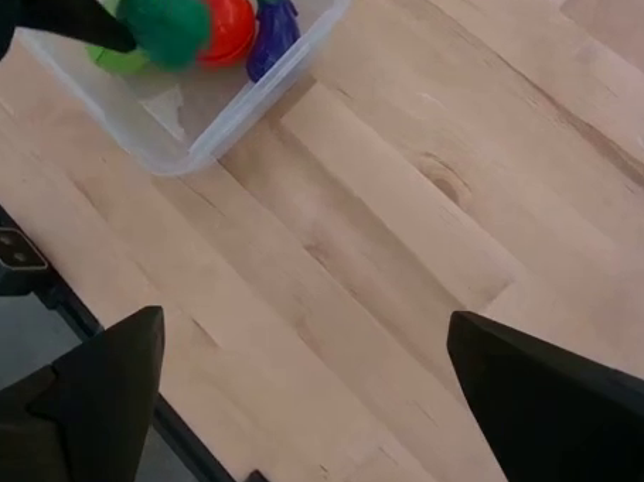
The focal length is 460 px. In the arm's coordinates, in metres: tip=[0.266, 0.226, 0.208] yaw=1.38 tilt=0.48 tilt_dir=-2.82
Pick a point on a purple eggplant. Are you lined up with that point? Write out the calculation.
Purple eggplant: pixel (278, 13)
Spot straight below the gripper: (353, 293)
Error right in the picture ≈ -0.047 m
Error up in the picture ≈ 0.190 m
Picture right, in the arm's axes = (cos(yaw), sin(yaw)) = (cos(1.38), sin(1.38)) = (0.190, 0.982)
Picture up, in the arm's axes = (-sin(yaw), cos(yaw)) = (-0.982, 0.190)
Move = error right * picture right + error up * picture up = -0.047 * (0.190, 0.982) + 0.190 * (-0.982, 0.190) = (-0.196, -0.010) m
Target = tip + move = (0.266, 0.226) + (-0.196, -0.010) = (0.070, 0.216) m
Length of the move = sqrt((-0.196)^2 + (-0.010)^2) = 0.196 m
Lined up (within 0.02 m)? 0.196 >= 0.02, so no
